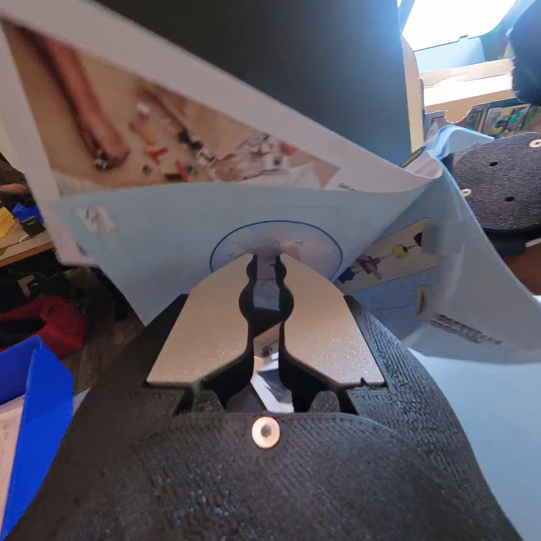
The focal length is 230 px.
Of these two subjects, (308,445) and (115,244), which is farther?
(115,244)

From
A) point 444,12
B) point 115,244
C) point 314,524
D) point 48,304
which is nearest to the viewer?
point 314,524

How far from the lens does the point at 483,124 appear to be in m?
0.377

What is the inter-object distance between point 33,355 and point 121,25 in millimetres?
453

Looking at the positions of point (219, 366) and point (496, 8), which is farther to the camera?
point (496, 8)

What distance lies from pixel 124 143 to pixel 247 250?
70 millimetres

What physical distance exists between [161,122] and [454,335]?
0.203 m

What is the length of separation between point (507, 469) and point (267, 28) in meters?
0.463

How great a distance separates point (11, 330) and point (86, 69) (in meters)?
1.826

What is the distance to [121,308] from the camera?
1.642m

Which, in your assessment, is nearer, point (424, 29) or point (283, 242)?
point (283, 242)

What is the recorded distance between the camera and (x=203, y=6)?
0.154 metres

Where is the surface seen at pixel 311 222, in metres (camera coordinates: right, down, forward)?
(0.021, -0.025, 0.121)

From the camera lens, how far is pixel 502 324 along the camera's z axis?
133 mm

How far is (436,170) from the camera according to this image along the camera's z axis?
117 millimetres

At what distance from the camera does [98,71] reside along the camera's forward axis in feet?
0.236

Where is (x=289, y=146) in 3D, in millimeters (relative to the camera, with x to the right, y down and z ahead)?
(8, -51, 96)

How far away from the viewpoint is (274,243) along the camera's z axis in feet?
0.424

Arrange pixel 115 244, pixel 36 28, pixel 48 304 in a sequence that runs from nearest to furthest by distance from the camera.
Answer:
pixel 36 28
pixel 115 244
pixel 48 304

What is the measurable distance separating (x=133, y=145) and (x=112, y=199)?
0.081 ft

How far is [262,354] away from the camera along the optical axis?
0.703ft

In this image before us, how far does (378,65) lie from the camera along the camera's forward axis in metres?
0.230

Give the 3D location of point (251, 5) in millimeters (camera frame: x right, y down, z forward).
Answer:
(-14, -190, 170)
